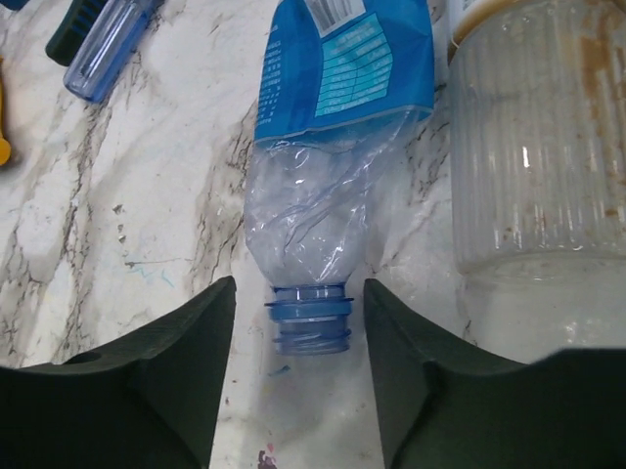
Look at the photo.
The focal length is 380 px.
how far away is the point at <440, 26> from the camera in this shot
A: 173mm
B: 356mm
Answer: A
Which of the two, the point at <527, 192> or the point at <157, 44>, is further from the camera?
A: the point at <157, 44>
B: the point at <527, 192>
Answer: A
Where along the depth axis is the point at <9, 153>, counting from the camera?
A: 250mm
B: 151mm
Answer: A
Estimate how far from the lens the point at <64, 208> is.
A: 437mm
B: 233mm
Answer: B
